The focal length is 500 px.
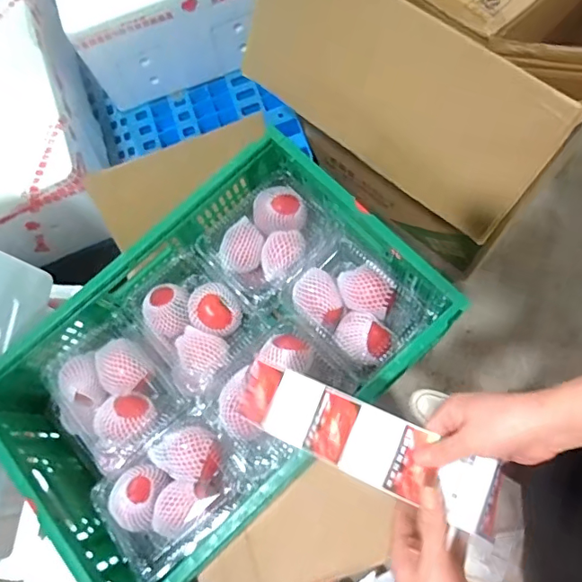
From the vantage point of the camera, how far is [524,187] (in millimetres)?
723

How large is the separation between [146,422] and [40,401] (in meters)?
0.247

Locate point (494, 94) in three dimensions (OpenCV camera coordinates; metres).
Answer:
(0.270, -0.260, 0.667)

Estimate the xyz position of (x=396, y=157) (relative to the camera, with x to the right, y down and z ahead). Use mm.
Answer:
(166, -210, 790)

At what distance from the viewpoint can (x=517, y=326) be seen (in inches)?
50.78

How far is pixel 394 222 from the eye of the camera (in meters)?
1.327

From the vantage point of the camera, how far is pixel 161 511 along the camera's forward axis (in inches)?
26.55

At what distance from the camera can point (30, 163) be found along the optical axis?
39.23 inches

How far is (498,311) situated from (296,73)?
81.4 cm

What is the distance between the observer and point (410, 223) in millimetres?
1265

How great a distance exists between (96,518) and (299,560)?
1.077ft

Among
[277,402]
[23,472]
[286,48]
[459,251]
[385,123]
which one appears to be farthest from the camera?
[459,251]

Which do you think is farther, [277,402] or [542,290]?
[542,290]

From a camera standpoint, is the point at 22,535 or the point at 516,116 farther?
the point at 22,535

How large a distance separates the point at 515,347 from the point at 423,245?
1.134ft

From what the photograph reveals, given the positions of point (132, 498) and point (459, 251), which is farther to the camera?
point (459, 251)

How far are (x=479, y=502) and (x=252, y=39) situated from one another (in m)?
0.821

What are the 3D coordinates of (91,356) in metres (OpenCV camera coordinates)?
(-0.308, 0.100, 0.774)

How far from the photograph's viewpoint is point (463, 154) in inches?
28.99

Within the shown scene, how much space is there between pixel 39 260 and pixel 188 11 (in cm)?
67.5

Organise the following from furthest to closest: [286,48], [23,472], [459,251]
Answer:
1. [459,251]
2. [286,48]
3. [23,472]

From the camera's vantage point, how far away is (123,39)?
1.148 m

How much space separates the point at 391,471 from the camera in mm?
446
